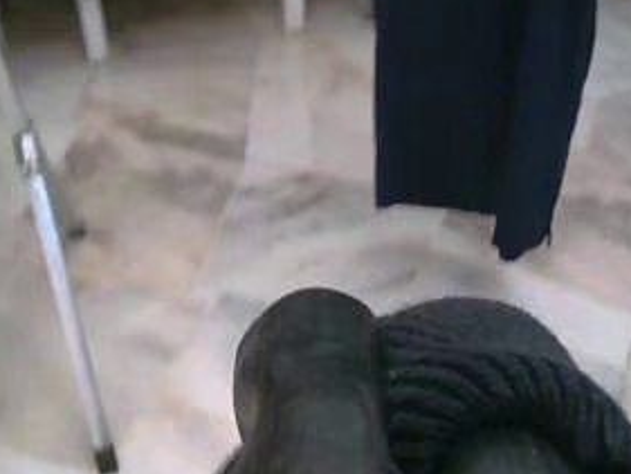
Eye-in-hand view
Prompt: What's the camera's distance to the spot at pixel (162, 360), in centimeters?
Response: 112.2

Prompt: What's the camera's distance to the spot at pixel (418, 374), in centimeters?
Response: 7.1

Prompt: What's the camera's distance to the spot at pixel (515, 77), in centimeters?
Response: 95.2

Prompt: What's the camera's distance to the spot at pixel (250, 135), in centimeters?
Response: 151.1

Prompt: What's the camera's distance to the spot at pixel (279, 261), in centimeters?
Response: 126.2

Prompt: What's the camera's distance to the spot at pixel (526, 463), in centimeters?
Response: 6.5

